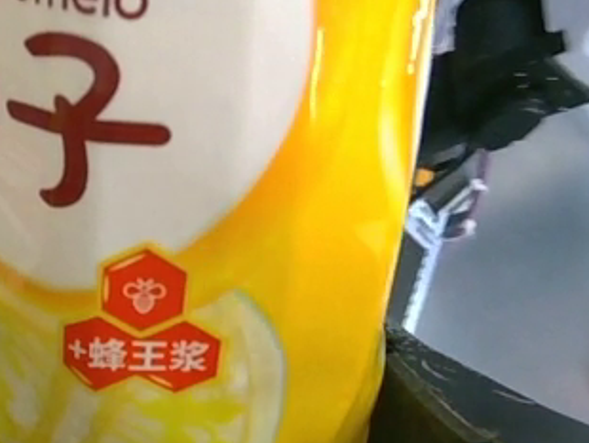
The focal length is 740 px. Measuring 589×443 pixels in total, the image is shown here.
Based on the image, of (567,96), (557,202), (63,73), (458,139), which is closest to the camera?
(63,73)

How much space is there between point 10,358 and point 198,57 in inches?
1.59

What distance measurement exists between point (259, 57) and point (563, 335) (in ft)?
2.129

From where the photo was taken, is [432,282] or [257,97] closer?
[257,97]

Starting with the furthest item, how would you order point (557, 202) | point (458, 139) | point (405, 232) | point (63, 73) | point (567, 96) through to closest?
point (557, 202), point (405, 232), point (458, 139), point (567, 96), point (63, 73)

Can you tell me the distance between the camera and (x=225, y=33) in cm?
6.5

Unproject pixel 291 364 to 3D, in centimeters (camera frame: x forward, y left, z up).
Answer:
(8.4, 0.1, -1.6)

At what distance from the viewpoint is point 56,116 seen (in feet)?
0.217

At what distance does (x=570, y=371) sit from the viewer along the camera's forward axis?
0.657m

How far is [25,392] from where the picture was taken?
3.18 inches

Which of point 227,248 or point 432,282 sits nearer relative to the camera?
point 227,248

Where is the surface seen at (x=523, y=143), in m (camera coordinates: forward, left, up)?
(0.702, -0.202, 0.070)

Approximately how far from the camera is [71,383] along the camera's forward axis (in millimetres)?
78

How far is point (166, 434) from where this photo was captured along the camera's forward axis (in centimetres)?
8.2

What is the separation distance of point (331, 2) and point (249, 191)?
19 mm

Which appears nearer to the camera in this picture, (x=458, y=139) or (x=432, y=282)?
(x=458, y=139)

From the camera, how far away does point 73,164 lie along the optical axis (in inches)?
2.66

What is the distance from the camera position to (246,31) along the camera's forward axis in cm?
6.5

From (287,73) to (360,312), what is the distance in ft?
0.106

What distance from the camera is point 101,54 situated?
64 mm

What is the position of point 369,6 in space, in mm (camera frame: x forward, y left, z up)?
(69, -7, 20)

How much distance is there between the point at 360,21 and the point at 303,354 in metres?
0.037
